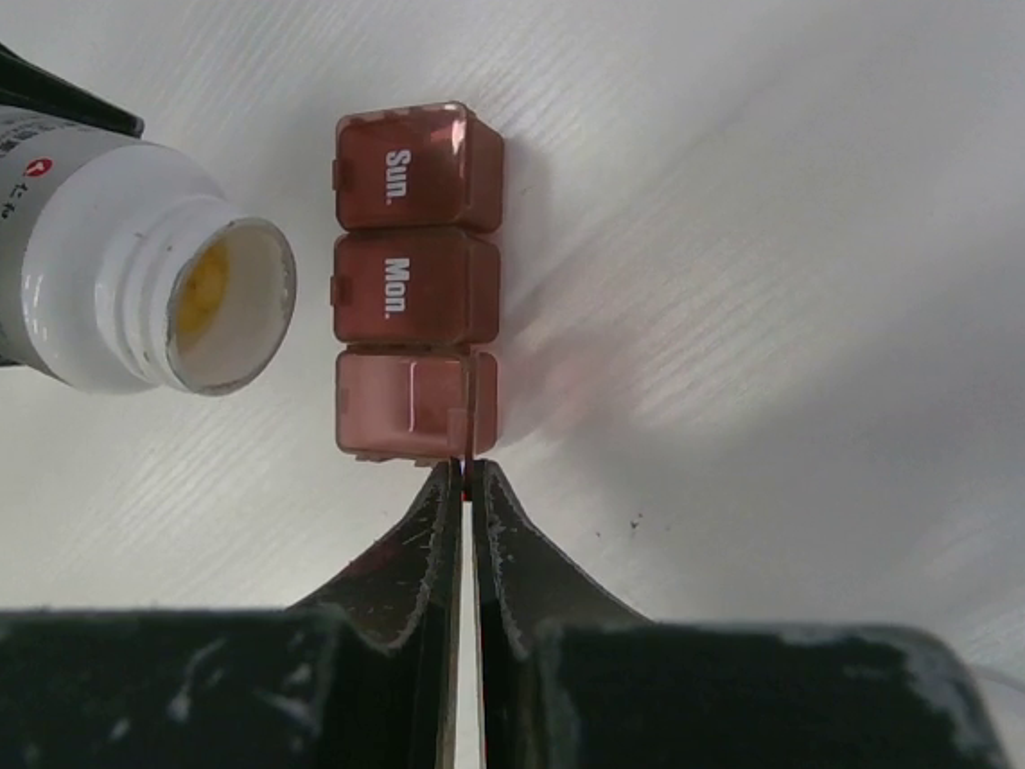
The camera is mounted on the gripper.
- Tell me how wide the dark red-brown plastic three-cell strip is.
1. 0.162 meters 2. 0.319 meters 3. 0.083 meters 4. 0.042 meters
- 4. 0.042 meters
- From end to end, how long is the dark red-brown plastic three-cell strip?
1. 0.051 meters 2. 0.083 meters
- 2. 0.083 meters
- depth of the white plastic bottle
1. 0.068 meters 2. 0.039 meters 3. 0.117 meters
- 3. 0.117 meters
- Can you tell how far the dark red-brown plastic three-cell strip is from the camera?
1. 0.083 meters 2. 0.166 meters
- 2. 0.166 meters
